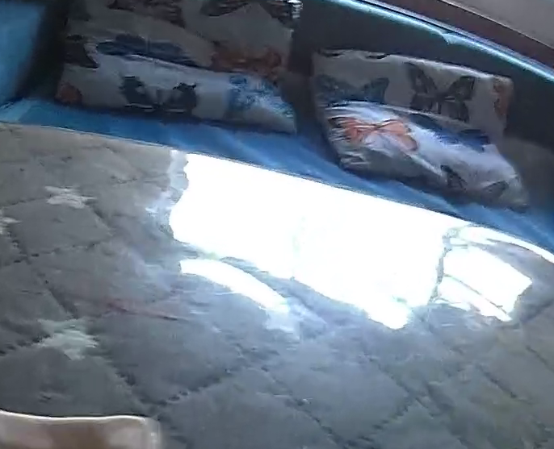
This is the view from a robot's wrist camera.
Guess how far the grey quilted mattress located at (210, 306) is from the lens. 0.9 ft
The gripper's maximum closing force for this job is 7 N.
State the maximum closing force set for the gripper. The maximum closing force is 7 N.
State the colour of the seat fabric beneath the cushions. The seat fabric is blue.
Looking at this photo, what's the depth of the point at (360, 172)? 4.7 ft
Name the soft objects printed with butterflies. They are pillows or cushions.
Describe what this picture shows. A shiny grey surface with a quilted pattern and pale stars reflects bright light, with butterfly-print cushions on a blue seat behind it.
